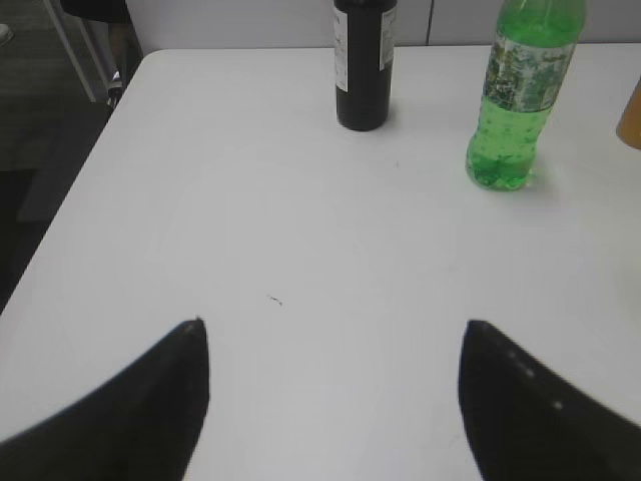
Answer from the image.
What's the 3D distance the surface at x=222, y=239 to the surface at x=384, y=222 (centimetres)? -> 14.2 centimetres
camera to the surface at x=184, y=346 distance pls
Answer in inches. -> 4.0 inches
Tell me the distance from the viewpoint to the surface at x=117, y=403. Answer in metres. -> 0.081 metres
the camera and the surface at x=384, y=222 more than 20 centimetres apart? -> Yes
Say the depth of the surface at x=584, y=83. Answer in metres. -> 0.589 metres
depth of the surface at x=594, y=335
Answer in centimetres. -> 36.0 centimetres
